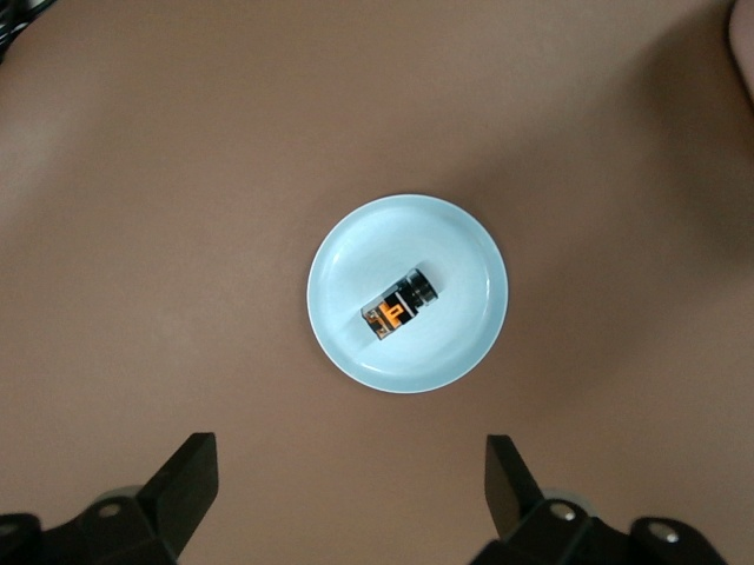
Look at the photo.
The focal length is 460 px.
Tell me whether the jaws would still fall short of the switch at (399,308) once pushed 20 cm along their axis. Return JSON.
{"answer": true}
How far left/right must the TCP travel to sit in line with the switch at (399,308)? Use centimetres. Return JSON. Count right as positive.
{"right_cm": 2.7}
